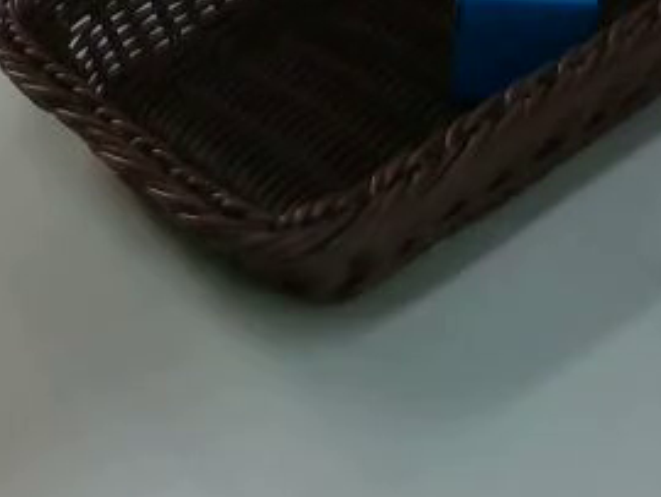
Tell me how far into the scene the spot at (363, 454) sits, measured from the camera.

Roughly 48.0 cm.

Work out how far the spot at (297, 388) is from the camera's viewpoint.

The depth is 50.0 cm.

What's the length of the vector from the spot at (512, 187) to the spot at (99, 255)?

They're about 15.3 cm apart.

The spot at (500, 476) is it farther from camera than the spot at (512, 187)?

Nope.

